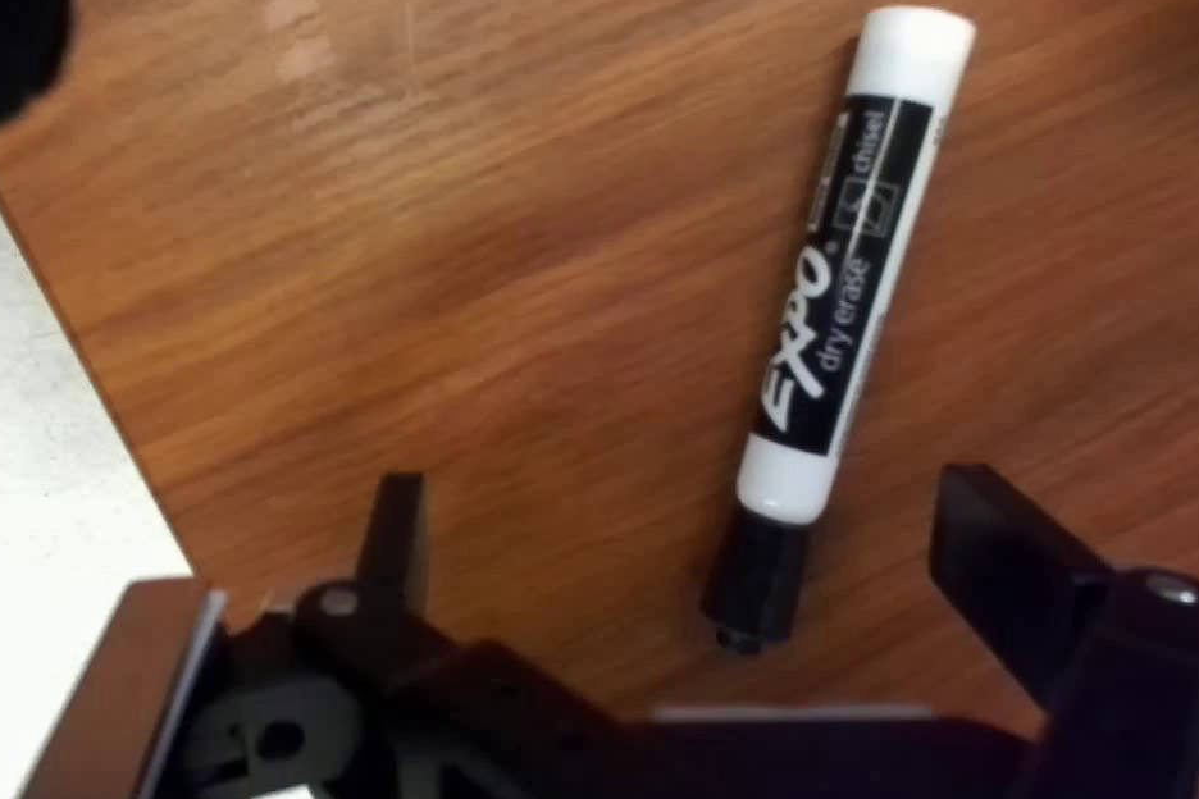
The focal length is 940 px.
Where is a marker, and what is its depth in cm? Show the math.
Position in the image: (916, 37)
Edge pixels: (728, 647), (925, 8)
Span in the image = sqrt((925 - 728)**2 + (647 - 8)**2) = 669 px
Actual span ~ 12.6 cm
Distance from the camera = focal length * actual span / span in the image = 940 * 12.6 / 669 = 17.7 cm
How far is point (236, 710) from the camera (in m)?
0.107
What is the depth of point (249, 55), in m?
0.186
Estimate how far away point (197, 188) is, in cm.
19.1
